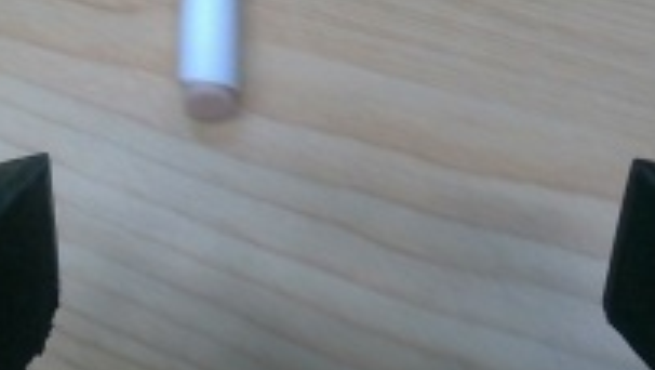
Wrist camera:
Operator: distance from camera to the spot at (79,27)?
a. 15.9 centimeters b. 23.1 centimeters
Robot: a
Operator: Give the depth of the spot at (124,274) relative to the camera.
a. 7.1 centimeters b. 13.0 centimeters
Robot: b
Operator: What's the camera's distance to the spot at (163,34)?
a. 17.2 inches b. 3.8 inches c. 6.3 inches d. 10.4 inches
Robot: c
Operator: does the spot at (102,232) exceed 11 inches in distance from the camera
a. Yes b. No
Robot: b
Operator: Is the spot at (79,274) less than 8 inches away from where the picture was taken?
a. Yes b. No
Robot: a
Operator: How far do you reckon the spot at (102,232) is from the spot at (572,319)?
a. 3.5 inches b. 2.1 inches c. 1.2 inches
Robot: a
